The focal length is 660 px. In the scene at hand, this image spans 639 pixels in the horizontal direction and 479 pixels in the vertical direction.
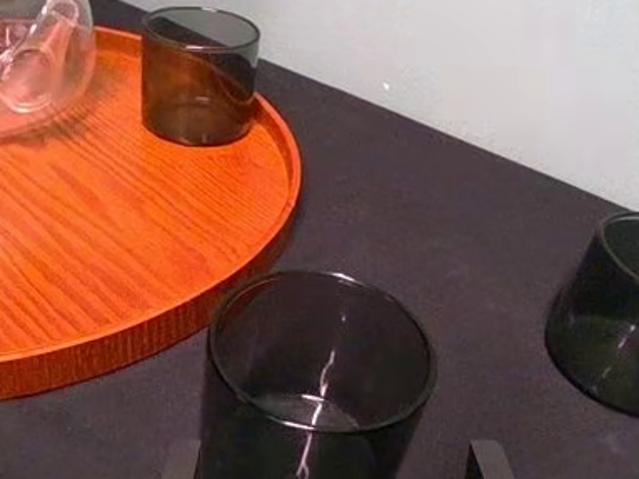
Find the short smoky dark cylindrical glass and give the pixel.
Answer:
(312, 354)

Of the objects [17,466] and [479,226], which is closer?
[17,466]

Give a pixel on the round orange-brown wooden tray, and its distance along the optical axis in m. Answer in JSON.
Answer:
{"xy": [24, 287], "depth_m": 0.264}

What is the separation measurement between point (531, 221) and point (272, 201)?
0.512ft

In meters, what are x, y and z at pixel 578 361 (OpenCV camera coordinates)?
(0.109, 0.051, 0.275)

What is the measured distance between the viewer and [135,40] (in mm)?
470

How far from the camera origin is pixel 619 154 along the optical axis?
42.6 cm

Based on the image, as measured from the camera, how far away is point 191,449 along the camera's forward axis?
0.171 meters

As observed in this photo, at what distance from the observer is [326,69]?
518 mm

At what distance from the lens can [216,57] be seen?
0.352 m

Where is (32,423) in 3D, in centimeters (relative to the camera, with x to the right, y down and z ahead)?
(-9.6, 6.2, 21.6)

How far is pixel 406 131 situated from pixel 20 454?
33.6 centimetres

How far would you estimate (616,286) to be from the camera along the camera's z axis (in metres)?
0.255

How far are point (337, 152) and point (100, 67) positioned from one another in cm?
17.6

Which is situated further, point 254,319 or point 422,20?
point 422,20

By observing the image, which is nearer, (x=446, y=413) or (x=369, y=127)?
(x=446, y=413)

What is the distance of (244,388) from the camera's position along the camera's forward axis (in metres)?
0.231

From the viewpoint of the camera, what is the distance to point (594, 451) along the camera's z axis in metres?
0.249

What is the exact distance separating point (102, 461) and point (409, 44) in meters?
0.363
